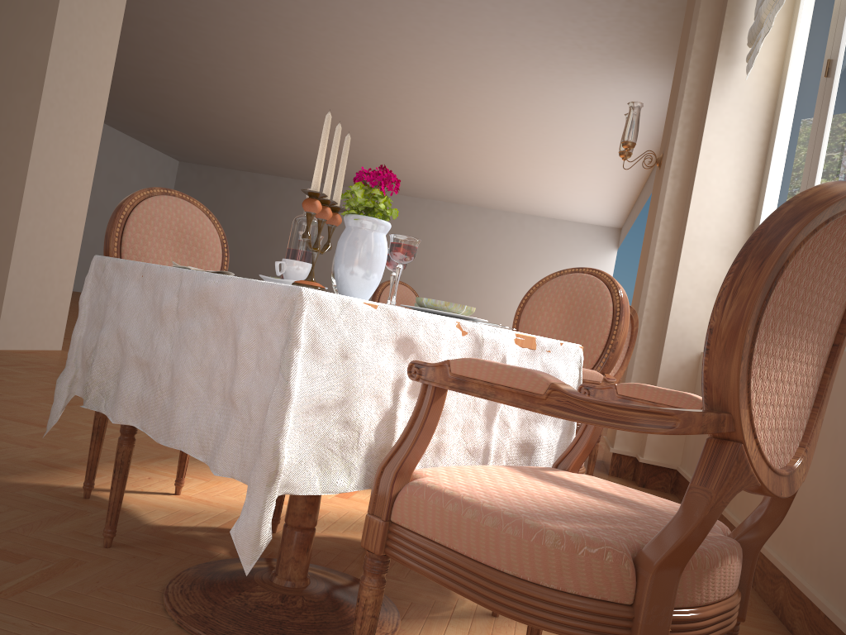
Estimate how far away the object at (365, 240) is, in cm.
154.7
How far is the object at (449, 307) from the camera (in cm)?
140.4
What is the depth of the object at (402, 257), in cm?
140.6
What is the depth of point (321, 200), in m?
1.339
